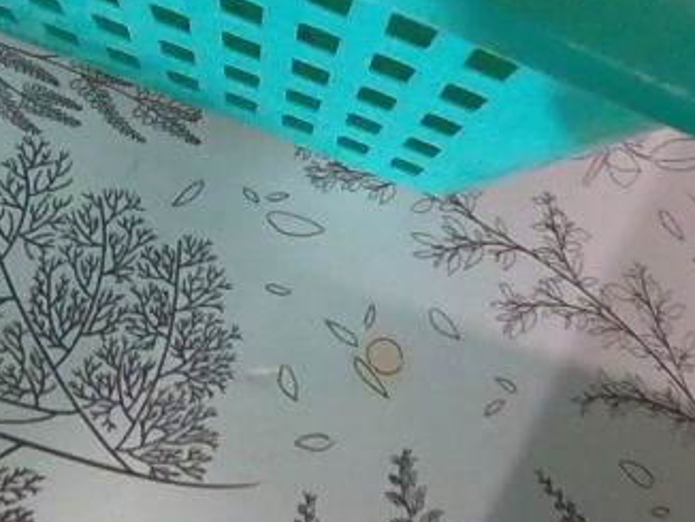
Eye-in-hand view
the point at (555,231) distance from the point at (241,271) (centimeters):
7
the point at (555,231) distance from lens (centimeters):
18
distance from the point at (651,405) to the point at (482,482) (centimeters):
4
